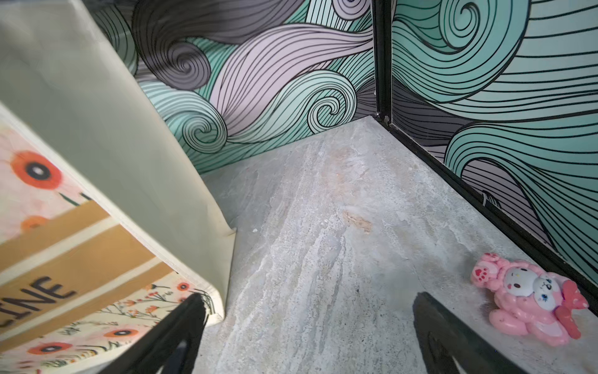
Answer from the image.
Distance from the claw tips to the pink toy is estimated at twenty-one centimetres.
